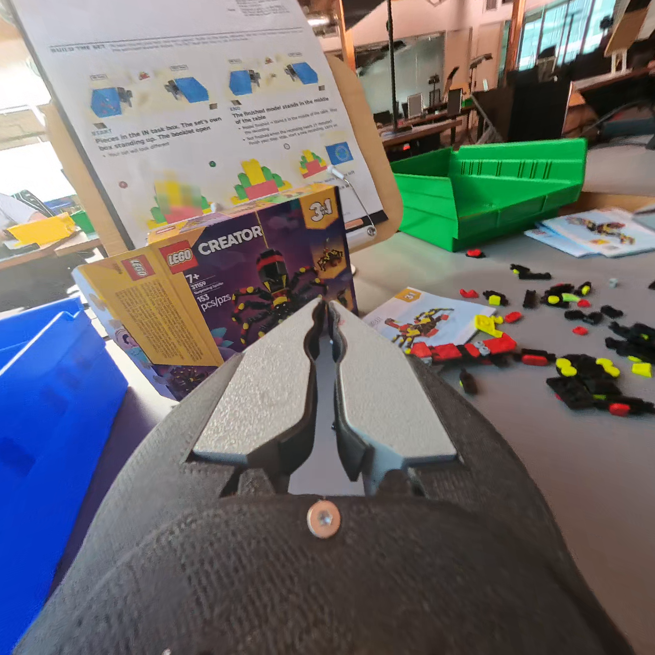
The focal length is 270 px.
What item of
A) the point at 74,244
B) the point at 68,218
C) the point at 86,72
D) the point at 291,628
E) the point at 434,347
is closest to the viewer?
the point at 291,628

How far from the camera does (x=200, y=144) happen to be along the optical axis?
28.6cm

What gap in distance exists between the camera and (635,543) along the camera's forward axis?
0.407 feet

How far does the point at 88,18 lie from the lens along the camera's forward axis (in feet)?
0.868

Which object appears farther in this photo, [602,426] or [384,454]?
[602,426]

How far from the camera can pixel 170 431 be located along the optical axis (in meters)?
0.069

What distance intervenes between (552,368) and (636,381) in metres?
0.045

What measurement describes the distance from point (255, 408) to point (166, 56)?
388 millimetres

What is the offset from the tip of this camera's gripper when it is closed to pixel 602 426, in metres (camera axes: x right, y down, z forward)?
(0.167, 0.075, 0.014)

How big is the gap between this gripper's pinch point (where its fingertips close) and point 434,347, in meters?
0.120

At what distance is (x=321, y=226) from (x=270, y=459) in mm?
215

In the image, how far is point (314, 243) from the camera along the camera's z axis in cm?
24.7

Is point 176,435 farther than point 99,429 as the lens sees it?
No

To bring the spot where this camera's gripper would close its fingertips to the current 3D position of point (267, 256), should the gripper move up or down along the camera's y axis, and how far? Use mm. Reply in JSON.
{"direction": "up", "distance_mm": 45}

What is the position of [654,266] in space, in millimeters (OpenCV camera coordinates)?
(336, -63, 283)

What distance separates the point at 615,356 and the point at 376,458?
0.246 m

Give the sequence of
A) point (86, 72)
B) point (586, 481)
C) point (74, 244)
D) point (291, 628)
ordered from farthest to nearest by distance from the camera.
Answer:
point (74, 244), point (86, 72), point (586, 481), point (291, 628)

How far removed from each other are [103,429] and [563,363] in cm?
37.3

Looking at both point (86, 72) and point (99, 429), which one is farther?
point (86, 72)

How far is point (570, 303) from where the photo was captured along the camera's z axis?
0.263m

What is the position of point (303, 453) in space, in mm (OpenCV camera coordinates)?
(-7, 35, 76)

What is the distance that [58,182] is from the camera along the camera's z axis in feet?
12.029

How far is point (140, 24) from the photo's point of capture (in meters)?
0.278

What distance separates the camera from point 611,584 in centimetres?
11.6

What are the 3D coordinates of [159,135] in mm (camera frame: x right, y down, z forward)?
(-167, -191, 273)

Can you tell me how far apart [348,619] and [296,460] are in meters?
0.038

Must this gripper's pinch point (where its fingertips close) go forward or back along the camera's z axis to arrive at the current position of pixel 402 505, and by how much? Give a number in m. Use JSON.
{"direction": "back", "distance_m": 0.100}
